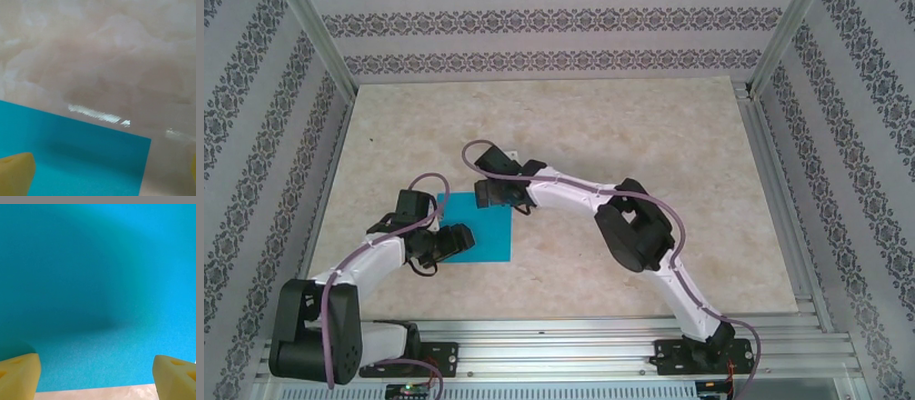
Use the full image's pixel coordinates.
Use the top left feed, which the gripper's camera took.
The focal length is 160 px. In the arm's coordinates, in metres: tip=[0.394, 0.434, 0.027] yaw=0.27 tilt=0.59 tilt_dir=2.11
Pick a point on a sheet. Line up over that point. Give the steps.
Sheet: pixel (63, 159)
Where the gripper would land: (117, 154)
Error right in the image ~ -0.039 m
Error up in the image ~ -0.006 m
Image right, in the arm's axes = (cos(yaw), sin(yaw)) = (cos(0.27), sin(0.27)) = (0.964, 0.267)
Image up, in the arm's axes = (-sin(yaw), cos(yaw)) = (-0.267, 0.964)
Move = error right * image right + error up * image up = -0.039 * (0.964, 0.267) + (-0.006) * (-0.267, 0.964) = (-0.036, -0.016) m
Goal = tip + move = (0.394, 0.434) + (-0.036, -0.016) = (0.358, 0.418) m
Distance to move = sqrt((-0.036)**2 + (-0.016)**2) = 0.039 m
Lined up before the move (within 0.02 m)? 0.039 >= 0.02, so no
